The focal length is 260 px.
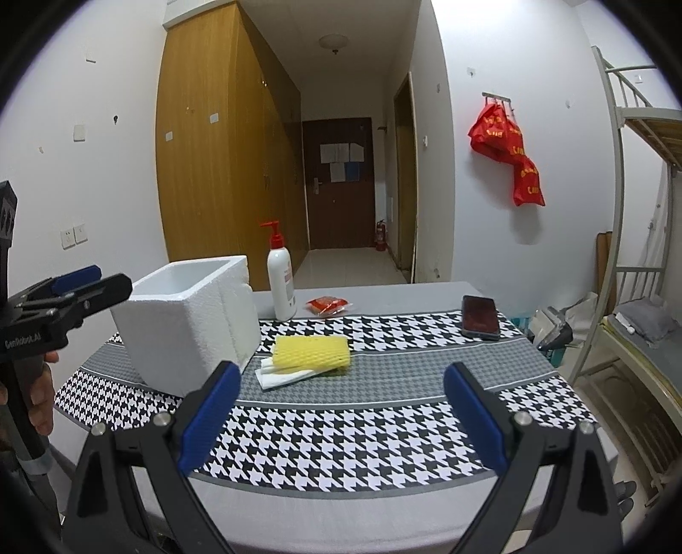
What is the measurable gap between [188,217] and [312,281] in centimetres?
157.7

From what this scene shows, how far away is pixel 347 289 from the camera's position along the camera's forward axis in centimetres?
65.1

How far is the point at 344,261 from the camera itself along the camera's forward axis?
339.3cm

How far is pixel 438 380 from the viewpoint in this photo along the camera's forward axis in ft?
1.101

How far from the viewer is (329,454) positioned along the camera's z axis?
0.241 m

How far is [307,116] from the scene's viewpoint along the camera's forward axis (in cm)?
324.6

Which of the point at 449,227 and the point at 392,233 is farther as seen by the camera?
the point at 392,233

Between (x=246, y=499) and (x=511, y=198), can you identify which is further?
(x=511, y=198)

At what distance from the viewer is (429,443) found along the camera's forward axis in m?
0.242

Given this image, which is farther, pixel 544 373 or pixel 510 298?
pixel 510 298

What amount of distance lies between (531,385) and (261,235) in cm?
193.6

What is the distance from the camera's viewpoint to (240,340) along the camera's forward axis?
371 millimetres

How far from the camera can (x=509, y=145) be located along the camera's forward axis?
3.250 ft

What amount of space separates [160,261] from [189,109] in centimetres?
101.8

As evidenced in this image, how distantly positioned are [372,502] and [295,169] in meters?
3.410

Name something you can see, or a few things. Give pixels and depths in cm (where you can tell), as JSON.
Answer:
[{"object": "red packet", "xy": [328, 306], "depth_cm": 52.4}, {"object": "houndstooth table cloth", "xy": [361, 429], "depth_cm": 27.2}, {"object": "white foam box", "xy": [188, 315], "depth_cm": 25.1}, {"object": "black phone", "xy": [480, 317], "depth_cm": 45.9}, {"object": "yellow foam net", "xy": [313, 352]}]

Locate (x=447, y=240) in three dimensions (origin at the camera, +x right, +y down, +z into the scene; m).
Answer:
(0.622, -0.288, 1.426)

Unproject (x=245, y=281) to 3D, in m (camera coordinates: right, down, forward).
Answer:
(-0.152, -0.014, 0.396)
